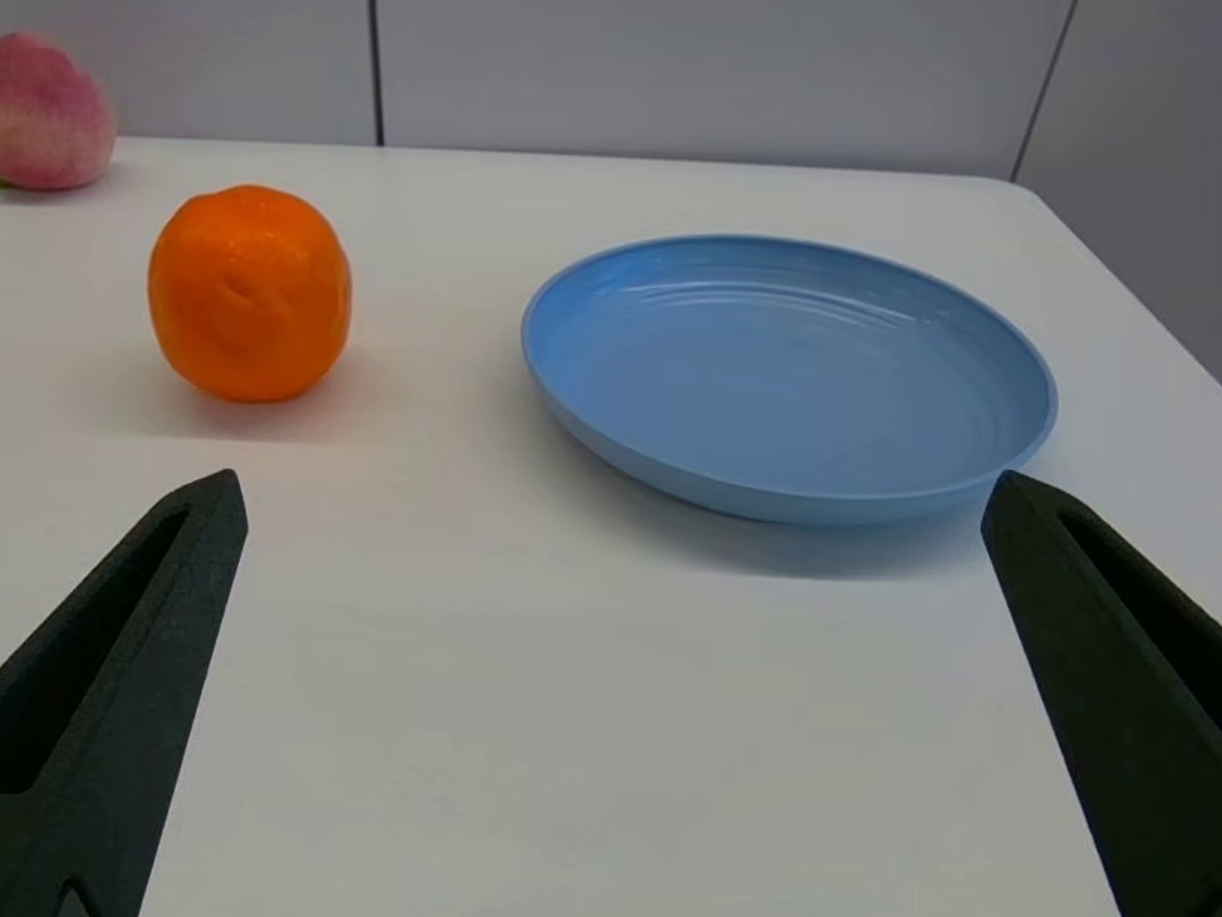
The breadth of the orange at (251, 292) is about 72 mm.
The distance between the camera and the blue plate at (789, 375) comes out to 400 mm.
